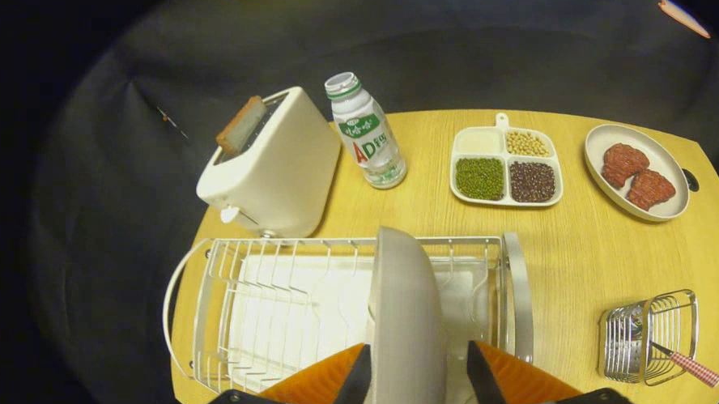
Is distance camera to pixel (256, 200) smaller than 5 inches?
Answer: No.
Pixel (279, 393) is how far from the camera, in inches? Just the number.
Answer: 3.1
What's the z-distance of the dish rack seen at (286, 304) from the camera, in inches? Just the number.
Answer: 12.7
